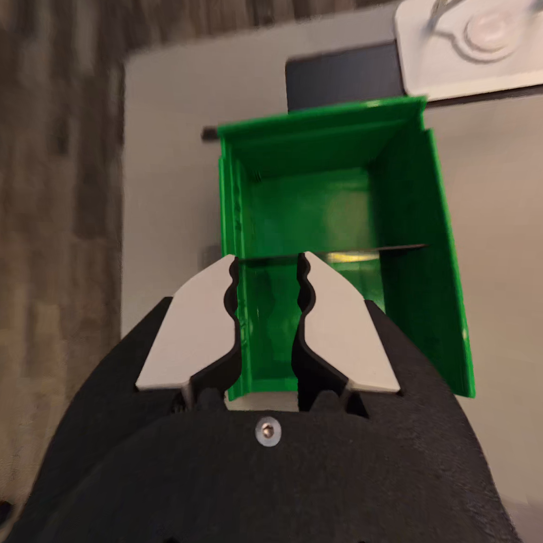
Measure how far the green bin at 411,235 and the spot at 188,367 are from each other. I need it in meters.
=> 0.270
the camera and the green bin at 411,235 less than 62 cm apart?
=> yep
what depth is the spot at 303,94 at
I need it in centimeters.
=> 34.5
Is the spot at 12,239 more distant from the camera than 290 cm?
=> nope
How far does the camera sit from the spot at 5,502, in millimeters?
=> 1100
